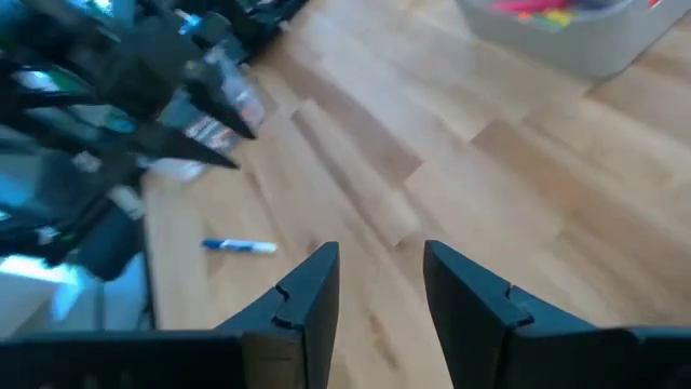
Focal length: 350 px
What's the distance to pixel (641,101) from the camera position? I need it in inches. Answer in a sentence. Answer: The distance between the camera and pixel (641,101) comes out to 10.9 in.
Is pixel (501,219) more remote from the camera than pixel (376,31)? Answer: No.
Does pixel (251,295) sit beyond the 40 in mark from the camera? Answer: No.
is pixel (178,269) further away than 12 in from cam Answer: Yes.
